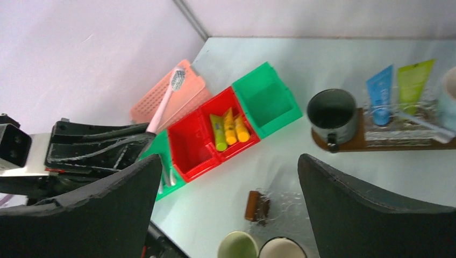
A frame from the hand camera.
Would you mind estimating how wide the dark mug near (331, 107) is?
9.2 centimeters
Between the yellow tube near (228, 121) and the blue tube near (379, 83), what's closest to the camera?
the blue tube
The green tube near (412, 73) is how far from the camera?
34.9 centimeters
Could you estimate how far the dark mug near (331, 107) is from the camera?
49.7 centimeters
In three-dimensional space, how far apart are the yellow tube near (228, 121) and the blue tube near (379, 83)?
37.7 centimeters
